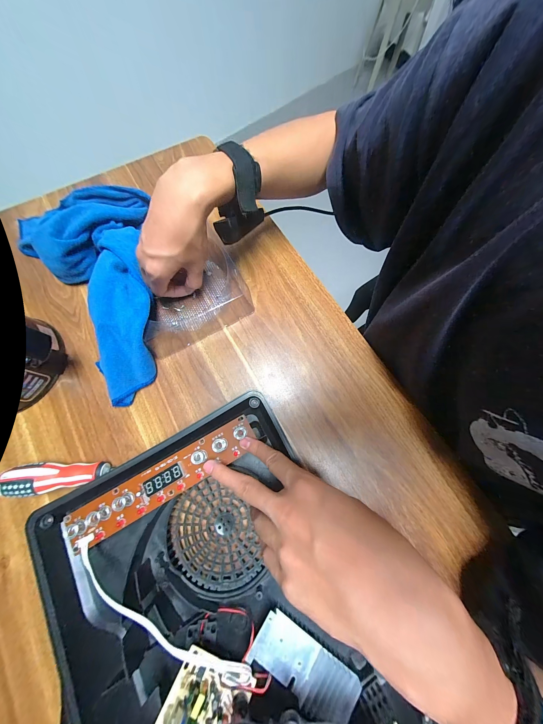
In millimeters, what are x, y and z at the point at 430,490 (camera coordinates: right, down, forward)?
(200, 162, 286)

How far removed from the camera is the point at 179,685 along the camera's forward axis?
200 millimetres

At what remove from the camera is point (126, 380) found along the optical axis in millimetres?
300

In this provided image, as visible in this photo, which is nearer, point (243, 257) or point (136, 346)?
point (136, 346)

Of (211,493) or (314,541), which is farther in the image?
(211,493)

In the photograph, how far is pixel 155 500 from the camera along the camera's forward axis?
238 millimetres

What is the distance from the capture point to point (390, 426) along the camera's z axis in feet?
1.013

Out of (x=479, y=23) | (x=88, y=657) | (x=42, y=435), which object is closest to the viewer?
(x=479, y=23)

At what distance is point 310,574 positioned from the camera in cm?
14.9

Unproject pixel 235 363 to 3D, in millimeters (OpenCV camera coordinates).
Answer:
(-53, 1, 332)

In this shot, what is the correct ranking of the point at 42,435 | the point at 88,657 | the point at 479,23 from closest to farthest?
the point at 479,23 → the point at 88,657 → the point at 42,435

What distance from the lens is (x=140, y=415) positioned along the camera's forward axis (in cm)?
31.1

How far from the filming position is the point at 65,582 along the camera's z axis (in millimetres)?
231

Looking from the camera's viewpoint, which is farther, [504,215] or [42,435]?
[42,435]

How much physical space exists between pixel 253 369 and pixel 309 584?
231 mm

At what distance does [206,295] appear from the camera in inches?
14.34

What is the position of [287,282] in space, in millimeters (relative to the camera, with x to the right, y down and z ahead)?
(27, -130, 371)

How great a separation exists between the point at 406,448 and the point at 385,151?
0.336 meters

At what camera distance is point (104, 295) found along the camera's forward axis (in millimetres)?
287

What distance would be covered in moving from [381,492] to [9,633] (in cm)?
43.7

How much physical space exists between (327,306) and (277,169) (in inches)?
7.30

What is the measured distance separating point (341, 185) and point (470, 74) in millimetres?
153

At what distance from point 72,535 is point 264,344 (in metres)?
0.290
